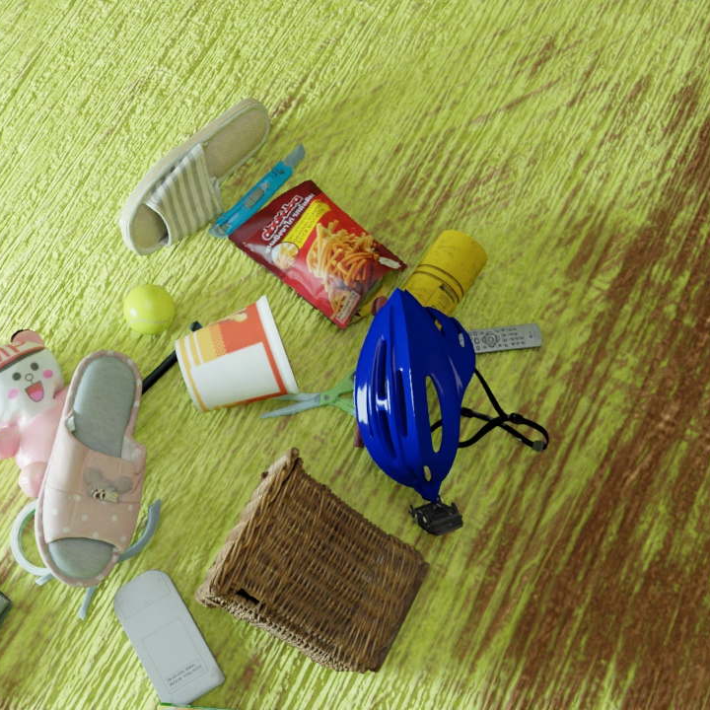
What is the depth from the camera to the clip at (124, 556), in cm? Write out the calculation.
Edge pixels: (160, 512), (79, 609)
True size parallel to the image plane ~ 14.7 cm
Size in pixels = sqrt((160 - 79)**2 + (609 - 512)**2) = 126 px
Focal length ~ 900 px
Distance from the camera = focal length * true size / size in pixels = 900 * 14.7 / 126 = 105.0 cm
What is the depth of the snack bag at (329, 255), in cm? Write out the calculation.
Edge pixels: (263, 208), (367, 301)
True size parallel to the image plane ~ 18.2 cm
Size in pixels = sqrt((367 - 263)**2 + (301 - 208)**2) = 140 px
Distance from the camera = focal length * true size / size in pixels = 900 * 18.2 / 140 = 117.0 cm
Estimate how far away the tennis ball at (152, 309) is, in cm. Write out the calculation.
Edge pixels: (122, 309), (176, 309)
True size parallel to the image plane ~ 6.8 cm
Size in pixels = 176 - 122 = 54 px
Distance from the camera = focal length * true size / size in pixels = 900 * 6.8 / 54 = 113.3 cm
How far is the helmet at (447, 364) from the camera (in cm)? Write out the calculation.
Edge pixels: (402, 289), (527, 447)
True size parallel to the image plane ~ 23.1 cm
Size in pixels = sqrt((527 - 402)**2 + (447 - 289)**2) = 201 px
Distance from the camera = focal length * true size / size in pixels = 900 * 23.1 / 201 = 103.4 cm
